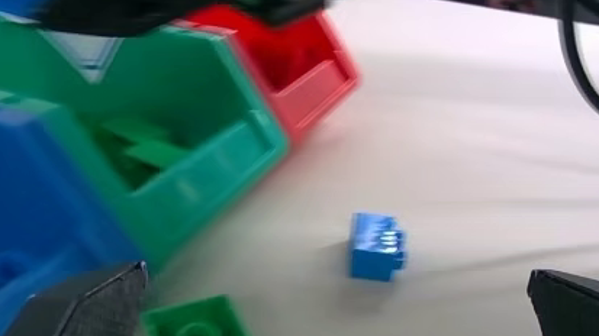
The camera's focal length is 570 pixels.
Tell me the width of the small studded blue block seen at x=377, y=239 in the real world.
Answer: 2.2 cm.
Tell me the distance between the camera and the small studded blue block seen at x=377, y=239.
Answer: 24.7 cm.
